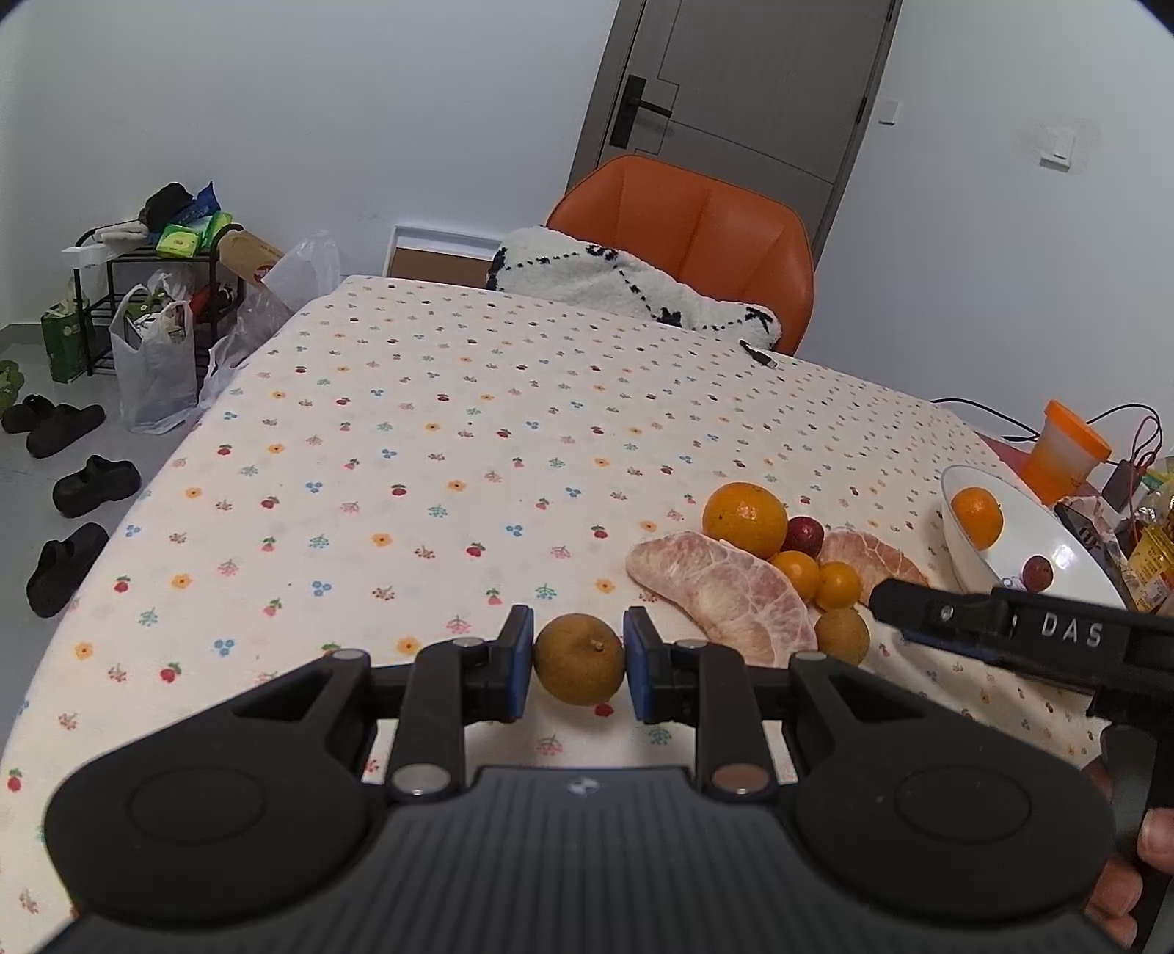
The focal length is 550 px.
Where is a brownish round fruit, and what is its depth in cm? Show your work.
Pixel: (577, 647)
Edge pixels: (578, 613), (578, 705)
Size in pixels = 705 - 613 = 92 px
True size ≈ 2.4 cm
Distance = focal length · true size / size in pixels = 550 · 2.4 / 92 = 14.3 cm
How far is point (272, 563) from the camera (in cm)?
17.6
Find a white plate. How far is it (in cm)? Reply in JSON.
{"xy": [1033, 531], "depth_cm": 32.4}
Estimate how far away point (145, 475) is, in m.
1.110
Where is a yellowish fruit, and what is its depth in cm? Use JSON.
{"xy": [743, 514], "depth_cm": 22.7}
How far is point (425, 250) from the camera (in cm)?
143.7
